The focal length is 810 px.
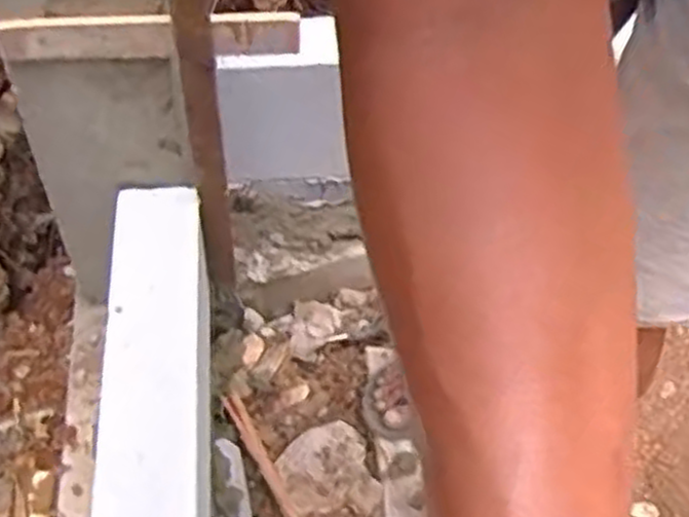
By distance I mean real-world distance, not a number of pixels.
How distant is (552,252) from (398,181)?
48 mm

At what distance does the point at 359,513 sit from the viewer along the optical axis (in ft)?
3.368

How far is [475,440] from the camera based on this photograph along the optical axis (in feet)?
0.765

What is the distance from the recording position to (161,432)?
75.1 cm

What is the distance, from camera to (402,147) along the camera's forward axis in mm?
240

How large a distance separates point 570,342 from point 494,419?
0.104 feet

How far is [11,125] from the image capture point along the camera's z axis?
1.346 metres

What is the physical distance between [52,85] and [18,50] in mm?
51

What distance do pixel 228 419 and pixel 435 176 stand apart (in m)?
0.937

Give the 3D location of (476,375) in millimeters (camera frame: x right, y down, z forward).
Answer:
(37, 34, 235)

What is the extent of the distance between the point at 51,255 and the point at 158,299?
30.21 inches

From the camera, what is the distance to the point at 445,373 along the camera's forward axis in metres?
0.238

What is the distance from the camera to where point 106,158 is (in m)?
0.937

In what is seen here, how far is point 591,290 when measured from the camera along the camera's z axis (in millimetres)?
247

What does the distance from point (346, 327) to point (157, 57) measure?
0.555m

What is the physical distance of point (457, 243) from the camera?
0.778 feet

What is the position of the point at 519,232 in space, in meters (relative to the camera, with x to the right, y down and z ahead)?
(0.048, -0.006, 0.238)

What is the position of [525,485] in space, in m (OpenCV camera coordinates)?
(0.050, 0.064, 0.229)
